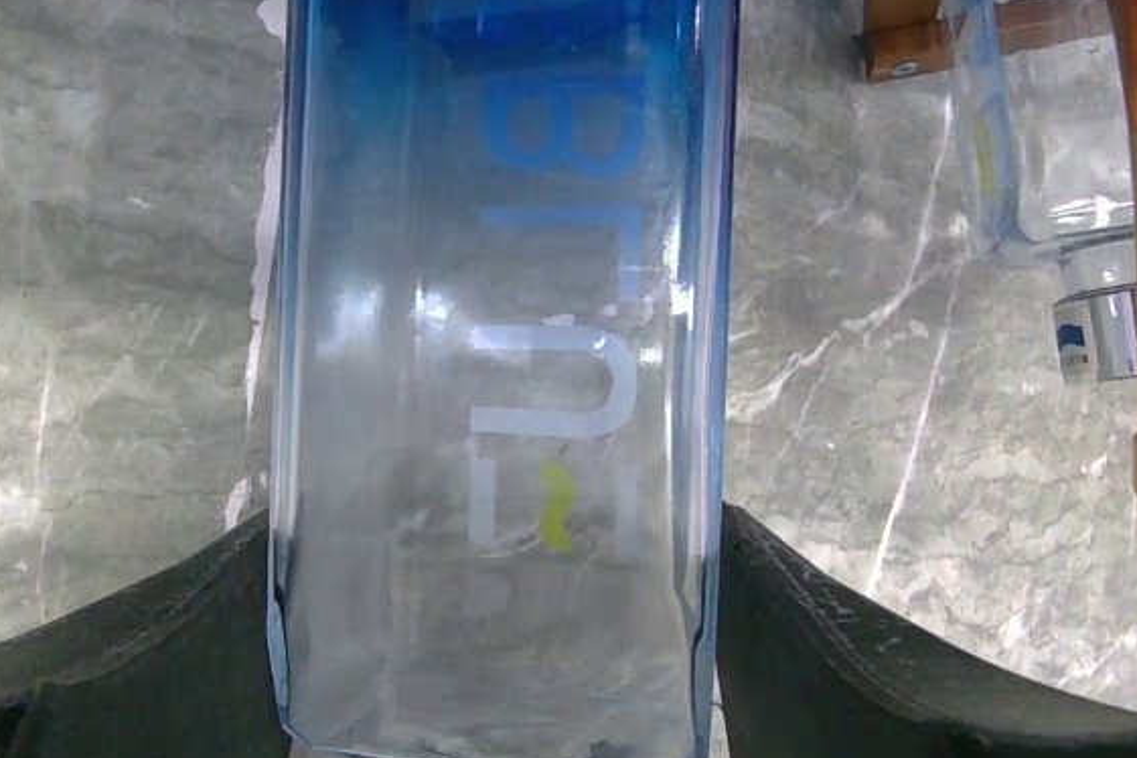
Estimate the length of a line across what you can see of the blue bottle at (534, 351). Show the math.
Actual size ≈ 6.1 cm
Edges: (281, 343), (725, 357)
Size in pixels = √((725 − 281)² + (357 − 343)²) = 444 px
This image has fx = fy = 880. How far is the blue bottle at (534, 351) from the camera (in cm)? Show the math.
Depth = focal length × actual size ÷ size in pixels = 880 × 6.1 ÷ 444 = 12.1 cm
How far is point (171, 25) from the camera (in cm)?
17.4
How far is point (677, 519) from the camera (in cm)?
11.7
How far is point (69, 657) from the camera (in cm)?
7.8
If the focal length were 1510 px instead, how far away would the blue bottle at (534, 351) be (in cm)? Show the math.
Depth = focal length × actual size ÷ size in pixels = 1510 × 6.1 ÷ 444 = 20.7 cm
